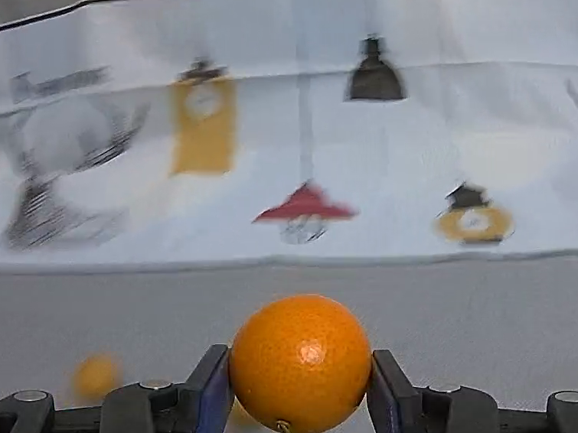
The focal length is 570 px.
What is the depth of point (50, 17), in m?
0.508
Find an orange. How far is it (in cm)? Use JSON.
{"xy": [300, 358], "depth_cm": 12.3}
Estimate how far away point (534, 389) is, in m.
0.306
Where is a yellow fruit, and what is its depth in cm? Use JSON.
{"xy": [96, 376], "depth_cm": 32.7}
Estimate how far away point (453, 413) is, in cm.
8.8
